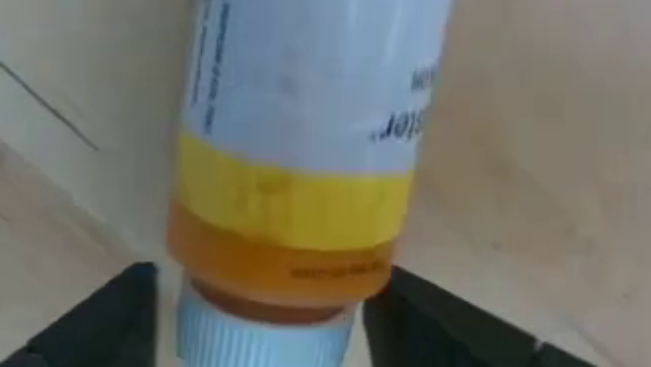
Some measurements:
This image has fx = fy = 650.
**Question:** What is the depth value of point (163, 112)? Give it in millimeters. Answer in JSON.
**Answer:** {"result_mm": 109}

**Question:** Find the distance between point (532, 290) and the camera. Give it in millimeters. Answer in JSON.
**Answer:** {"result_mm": 121}

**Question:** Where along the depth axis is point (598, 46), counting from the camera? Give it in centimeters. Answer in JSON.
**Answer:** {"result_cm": 10.8}

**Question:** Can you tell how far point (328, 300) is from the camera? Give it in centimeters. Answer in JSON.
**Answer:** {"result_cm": 8.6}

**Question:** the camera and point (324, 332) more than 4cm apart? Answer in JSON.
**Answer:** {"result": true}

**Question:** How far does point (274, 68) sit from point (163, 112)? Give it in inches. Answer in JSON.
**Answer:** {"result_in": 1.6}

